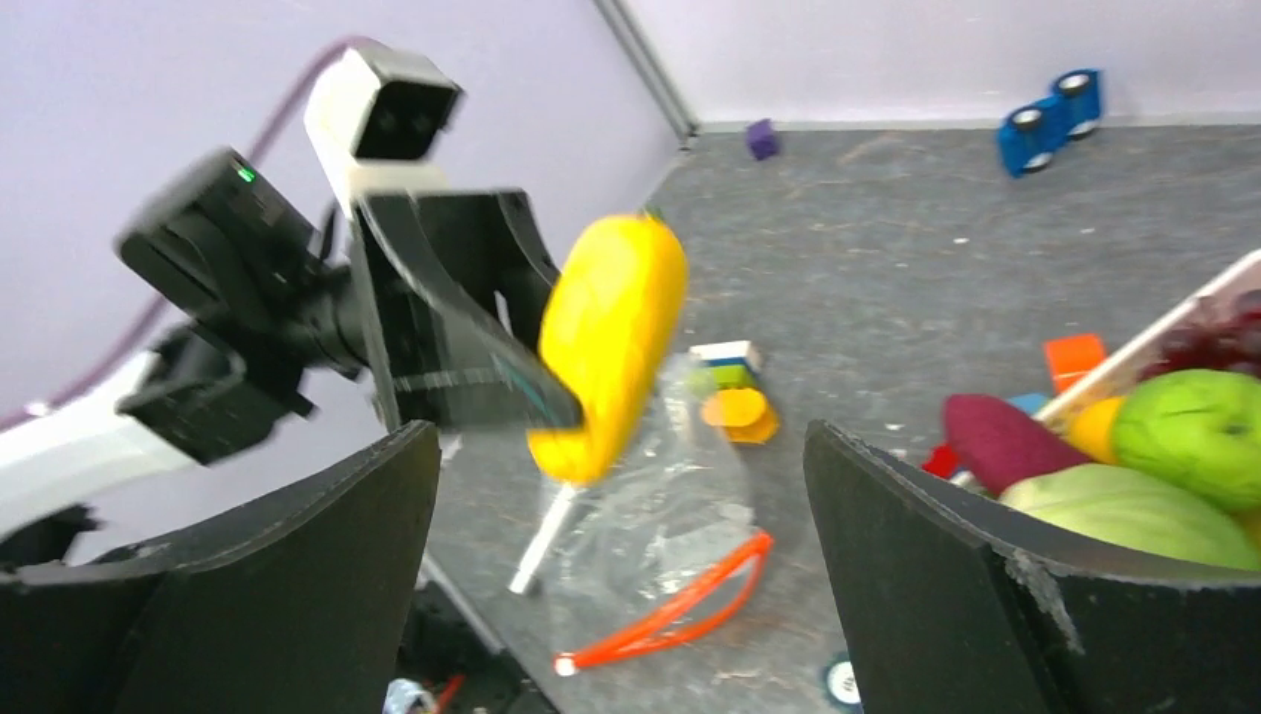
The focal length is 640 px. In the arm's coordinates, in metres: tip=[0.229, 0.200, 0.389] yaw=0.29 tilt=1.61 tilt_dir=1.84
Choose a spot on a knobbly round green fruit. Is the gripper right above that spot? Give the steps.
Knobbly round green fruit: pixel (1188, 417)
Where the gripper would land: below the image
Error right in the image ≈ 0.159 m
Error up in the image ≈ 0.083 m
Image right, in the arm's axes = (cos(yaw), sin(yaw)) = (cos(0.29), sin(0.29)) = (0.958, 0.286)
Image up, in the arm's axes = (-sin(yaw), cos(yaw)) = (-0.286, 0.958)
Move = error right * image right + error up * image up = 0.159 * (0.958, 0.286) + 0.083 * (-0.286, 0.958) = (0.129, 0.125) m
Goal = tip + move = (0.229, 0.200) + (0.129, 0.125) = (0.358, 0.325) m
Length of the move = sqrt(0.129^2 + 0.125^2) = 0.180 m
Lined up (within 0.02 m)? 0.180 >= 0.02, so no
